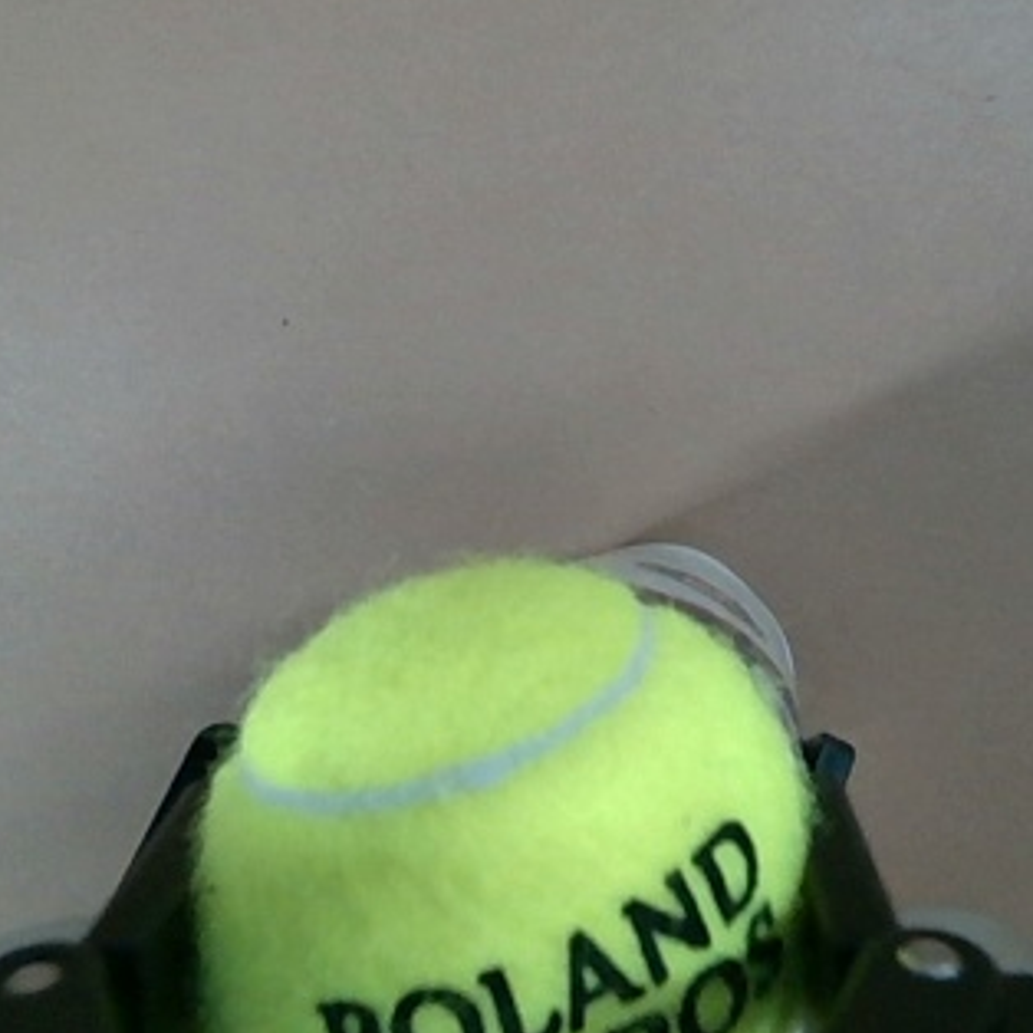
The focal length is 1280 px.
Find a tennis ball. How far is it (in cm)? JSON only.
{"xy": [508, 810], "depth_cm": 11.5}
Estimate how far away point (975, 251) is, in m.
0.346
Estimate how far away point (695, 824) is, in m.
0.119
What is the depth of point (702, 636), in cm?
13.9
